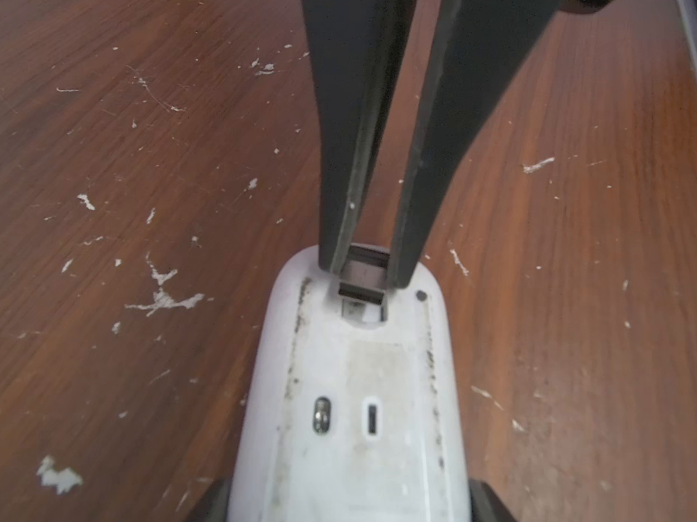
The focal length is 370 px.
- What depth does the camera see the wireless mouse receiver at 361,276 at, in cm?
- 11.1 cm.
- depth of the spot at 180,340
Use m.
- 0.133 m.
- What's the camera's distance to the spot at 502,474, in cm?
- 10.8 cm.
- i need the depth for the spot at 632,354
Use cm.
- 12.9 cm.
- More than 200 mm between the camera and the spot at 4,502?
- No.
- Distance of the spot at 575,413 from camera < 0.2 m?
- Yes.
